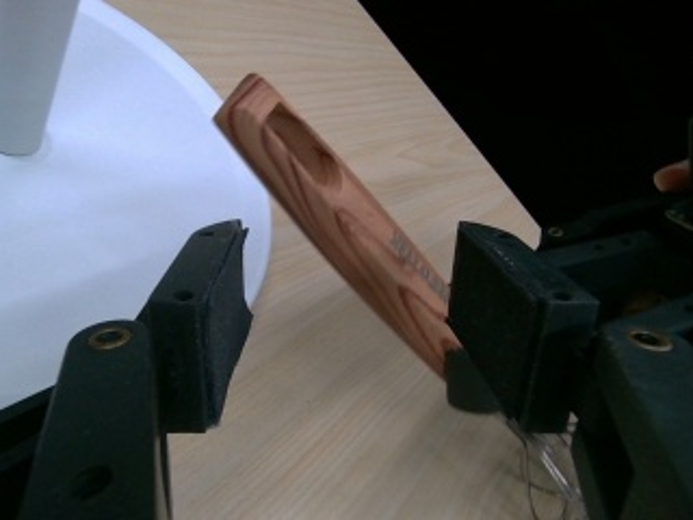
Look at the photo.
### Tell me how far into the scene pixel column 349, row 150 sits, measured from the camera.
31.4 centimetres

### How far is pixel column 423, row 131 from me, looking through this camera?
40.9 centimetres

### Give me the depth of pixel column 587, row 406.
7.7 centimetres

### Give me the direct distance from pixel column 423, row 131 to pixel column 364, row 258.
31.6 centimetres

